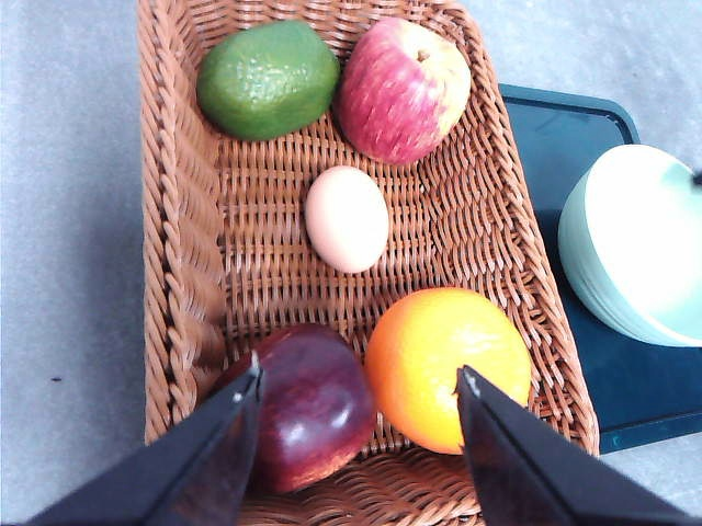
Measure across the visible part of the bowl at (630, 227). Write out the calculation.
True span ≈ 13.3 cm
Edge pixels: (630, 145), (630, 335)
Span in pixels = 335 - 145 = 190 px
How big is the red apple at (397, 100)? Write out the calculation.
True span ≈ 7.6 cm
Edge pixels: (370, 155), (432, 32)
Span in pixels = √((432 - 370)² + (155 - 32)²) = 138 px
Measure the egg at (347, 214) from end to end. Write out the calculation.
True span ≈ 5.8 cm
Edge pixels: (347, 167), (347, 272)
Span in pixels = 272 - 167 = 105 px
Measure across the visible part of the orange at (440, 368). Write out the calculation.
True span ≈ 7.4 cm
Edge pixels: (382, 412), (507, 318)
Span in pixels = √((507 - 382)² + (412 - 318)²) = 156 px
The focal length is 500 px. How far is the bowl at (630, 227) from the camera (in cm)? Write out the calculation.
Distance = focal length × true span / span in pixels = 500 × 13.3 / 190 = 35.0 cm
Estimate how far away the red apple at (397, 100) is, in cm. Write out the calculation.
Distance = focal length × true span / span in pixels = 500 × 7.6 / 138 = 27.5 cm
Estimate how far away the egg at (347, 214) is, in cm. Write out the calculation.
Distance = focal length × true span / span in pixels = 500 × 5.8 / 105 = 27.6 cm
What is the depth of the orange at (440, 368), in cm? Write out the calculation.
Distance = focal length × true span / span in pixels = 500 × 7.4 / 156 = 23.7 cm
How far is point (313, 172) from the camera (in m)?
0.298
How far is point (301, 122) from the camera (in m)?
0.275
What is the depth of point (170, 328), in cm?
18.6
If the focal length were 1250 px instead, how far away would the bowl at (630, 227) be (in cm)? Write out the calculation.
Distance = focal length × true span / span in pixels = 1250 × 13.3 / 190 = 87.5 cm
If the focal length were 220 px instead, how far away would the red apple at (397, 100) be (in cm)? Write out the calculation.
Distance = focal length × true span / span in pixels = 220 × 7.6 / 138 = 12.1 cm
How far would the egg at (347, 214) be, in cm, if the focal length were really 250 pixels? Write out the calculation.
Distance = focal length × true span / span in pixels = 250 × 5.8 / 105 = 13.8 cm
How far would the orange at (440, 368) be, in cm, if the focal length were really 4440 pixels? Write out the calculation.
Distance = focal length × true span / span in pixels = 4440 × 7.4 / 156 = 210.6 cm
